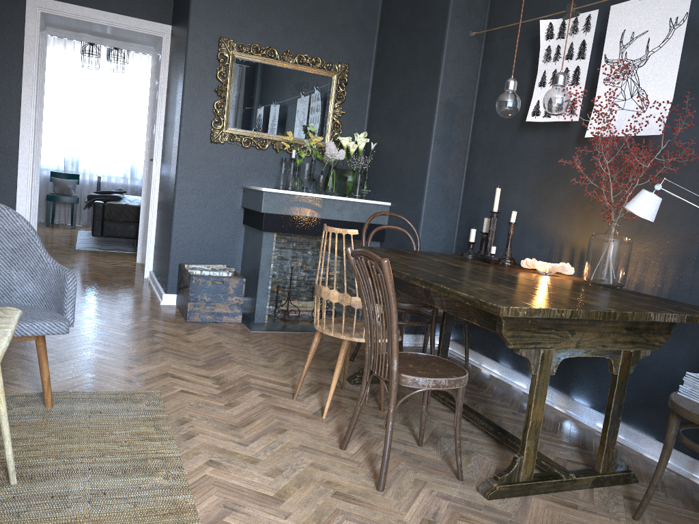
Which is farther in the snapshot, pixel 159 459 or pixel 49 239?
pixel 49 239

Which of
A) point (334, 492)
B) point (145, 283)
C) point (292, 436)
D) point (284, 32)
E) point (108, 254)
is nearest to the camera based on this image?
point (334, 492)

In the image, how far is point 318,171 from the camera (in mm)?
4946

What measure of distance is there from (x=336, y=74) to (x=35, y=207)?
338cm

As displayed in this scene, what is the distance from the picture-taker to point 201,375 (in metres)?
3.08

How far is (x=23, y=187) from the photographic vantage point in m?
5.11

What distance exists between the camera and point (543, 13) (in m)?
3.58

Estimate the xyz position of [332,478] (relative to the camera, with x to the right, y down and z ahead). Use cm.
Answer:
(-6, 73, 215)

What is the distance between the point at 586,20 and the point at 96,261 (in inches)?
200

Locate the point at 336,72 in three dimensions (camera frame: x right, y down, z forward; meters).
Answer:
(-0.10, -1.59, 4.83)

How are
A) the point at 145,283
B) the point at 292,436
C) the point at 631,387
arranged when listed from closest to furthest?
the point at 292,436
the point at 631,387
the point at 145,283

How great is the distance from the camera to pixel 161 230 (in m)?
5.15

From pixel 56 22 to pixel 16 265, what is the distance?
4073mm

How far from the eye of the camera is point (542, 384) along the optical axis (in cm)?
215

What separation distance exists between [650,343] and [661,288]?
1.70 feet

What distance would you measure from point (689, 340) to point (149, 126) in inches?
214

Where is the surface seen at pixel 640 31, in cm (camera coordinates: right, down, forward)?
(135, -112, 281)

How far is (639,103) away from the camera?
279 cm

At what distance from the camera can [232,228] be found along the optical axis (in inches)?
187

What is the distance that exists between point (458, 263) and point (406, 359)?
0.87 metres

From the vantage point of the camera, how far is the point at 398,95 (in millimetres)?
4547

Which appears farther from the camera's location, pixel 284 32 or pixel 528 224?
pixel 284 32
